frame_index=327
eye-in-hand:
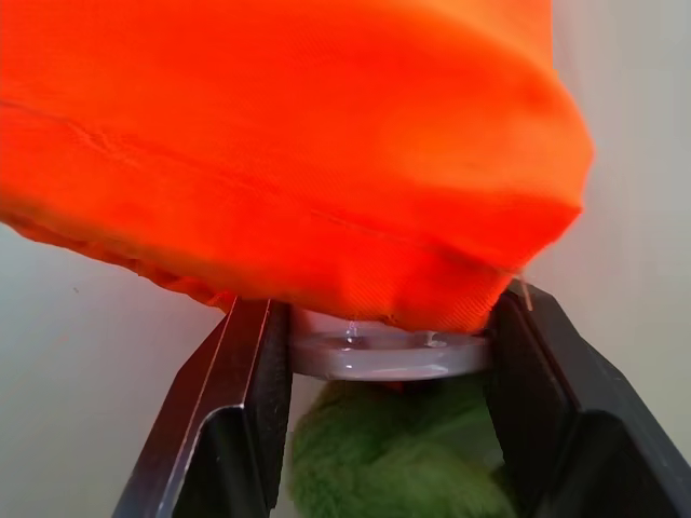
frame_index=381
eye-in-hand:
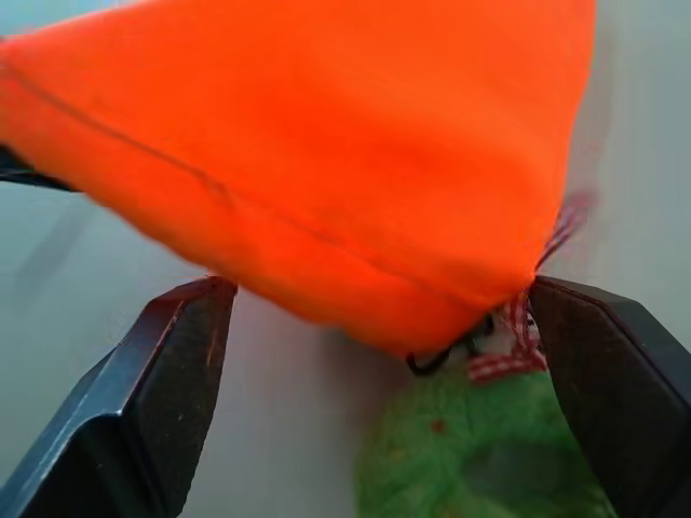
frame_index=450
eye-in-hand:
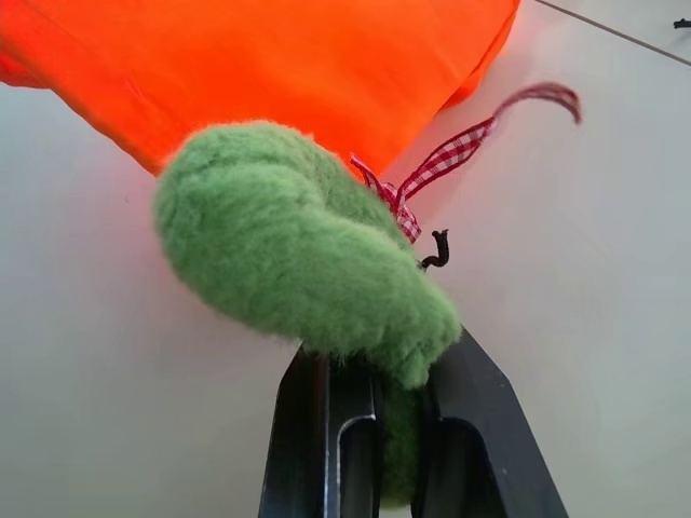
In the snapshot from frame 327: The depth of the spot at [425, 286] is 6.4 centimetres.
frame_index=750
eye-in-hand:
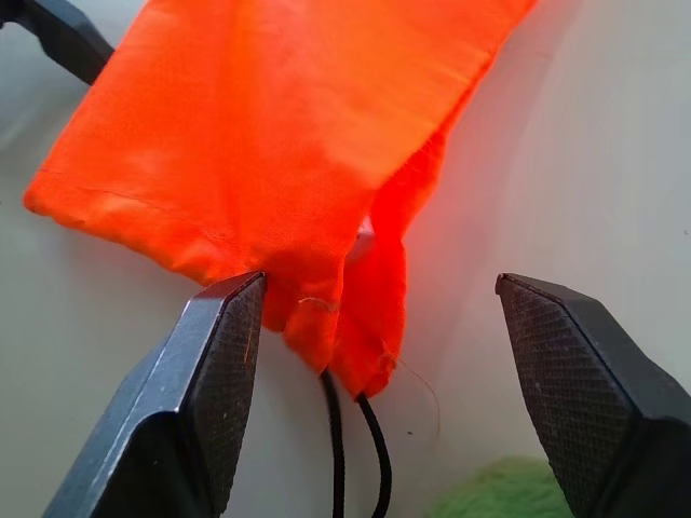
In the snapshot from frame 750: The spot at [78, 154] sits 12.9 centimetres from the camera.
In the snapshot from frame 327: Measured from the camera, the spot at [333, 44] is 6.9 centimetres away.
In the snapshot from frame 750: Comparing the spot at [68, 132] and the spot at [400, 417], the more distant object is the spot at [68, 132].
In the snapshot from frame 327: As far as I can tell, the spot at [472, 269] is 6.4 centimetres from the camera.
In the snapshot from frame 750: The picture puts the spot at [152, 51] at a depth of 14.0 centimetres.
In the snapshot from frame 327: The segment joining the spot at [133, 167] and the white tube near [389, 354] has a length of 4.9 centimetres.
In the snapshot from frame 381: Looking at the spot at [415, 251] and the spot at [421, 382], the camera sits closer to the spot at [415, 251].
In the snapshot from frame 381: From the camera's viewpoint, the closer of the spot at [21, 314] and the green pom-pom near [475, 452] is the green pom-pom near [475, 452].
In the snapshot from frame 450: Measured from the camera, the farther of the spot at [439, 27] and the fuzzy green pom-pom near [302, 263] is the spot at [439, 27].
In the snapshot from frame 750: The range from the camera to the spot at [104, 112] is 13.3 centimetres.
